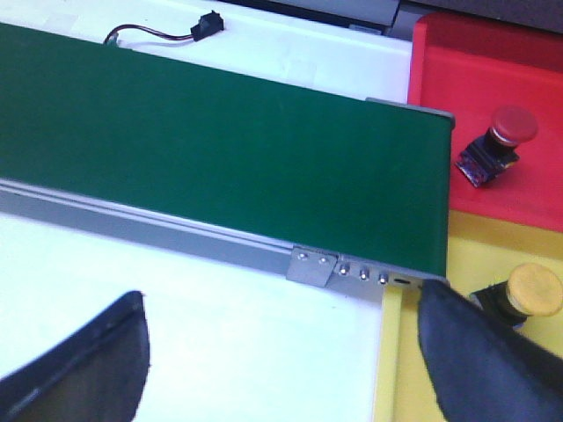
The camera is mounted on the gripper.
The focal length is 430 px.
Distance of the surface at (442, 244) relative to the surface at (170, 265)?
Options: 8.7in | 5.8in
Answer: 8.7in
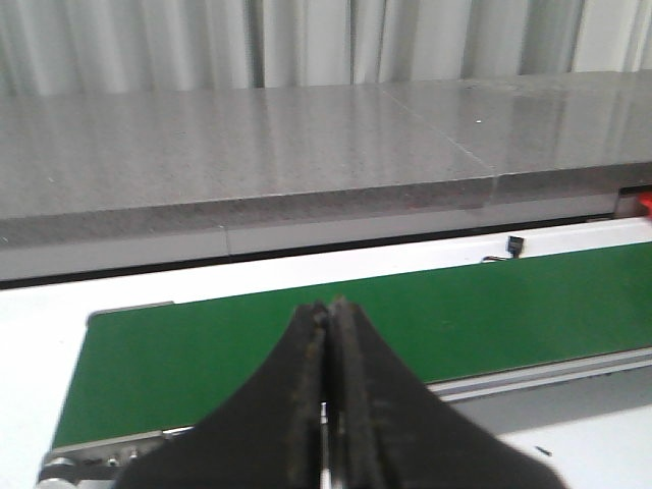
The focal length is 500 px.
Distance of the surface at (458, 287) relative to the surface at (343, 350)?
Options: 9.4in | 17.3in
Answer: 17.3in
